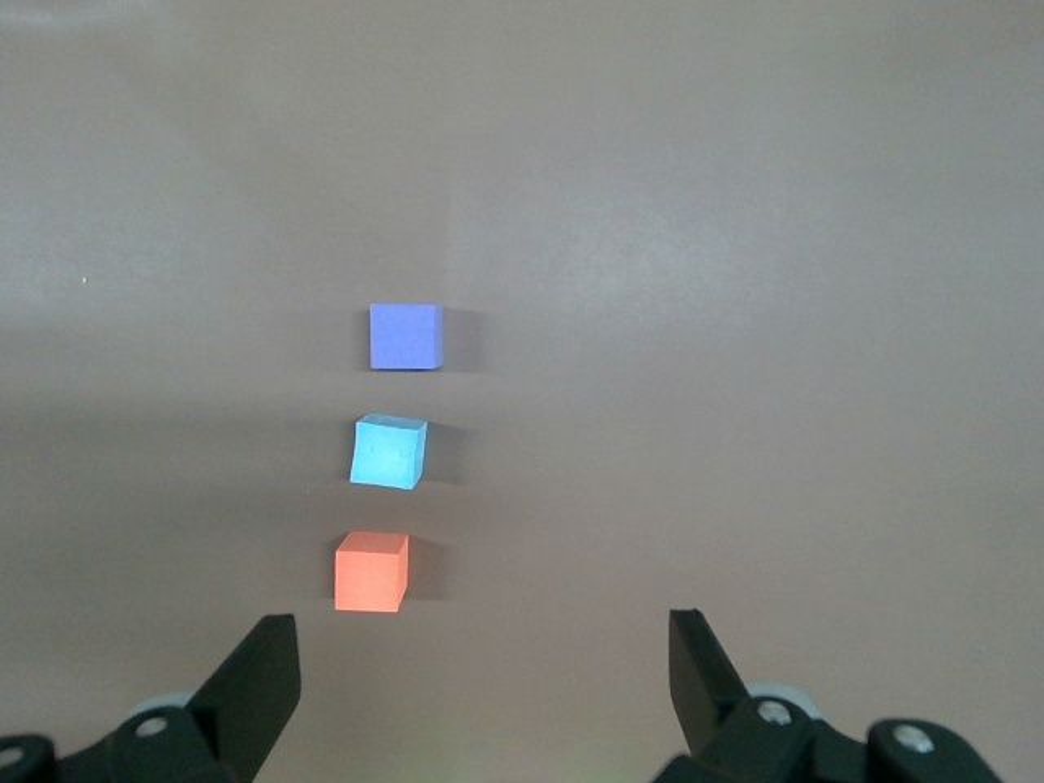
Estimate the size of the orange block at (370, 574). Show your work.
Real size ≈ 7.8 cm
Edge pixels: (369, 611), (372, 533)
Size in pixels = sqrt((372 - 369)^2 + (611 - 533)^2) = 78 px
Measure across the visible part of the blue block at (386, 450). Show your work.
Real size ≈ 6.5 cm
Edge pixels: (355, 447), (423, 455)
Size in pixels = sqrt((423 - 355)^2 + (455 - 447)^2) = 68 px
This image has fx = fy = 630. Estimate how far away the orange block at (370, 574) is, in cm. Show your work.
Depth = focal length * real size / size in pixels = 630 * 7.8 / 78 = 63.0 cm
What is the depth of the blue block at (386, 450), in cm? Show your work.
Depth = focal length * real size / size in pixels = 630 * 6.5 / 68 = 60.2 cm
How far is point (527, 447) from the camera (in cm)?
66.0
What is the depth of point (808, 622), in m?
0.682
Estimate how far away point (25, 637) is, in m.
0.682
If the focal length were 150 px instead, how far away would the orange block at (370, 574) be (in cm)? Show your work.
Depth = focal length * real size / size in pixels = 150 * 7.8 / 78 = 15.0 cm
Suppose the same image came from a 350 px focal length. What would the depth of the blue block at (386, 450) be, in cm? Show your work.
Depth = focal length * real size / size in pixels = 350 * 6.5 / 68 = 33.5 cm
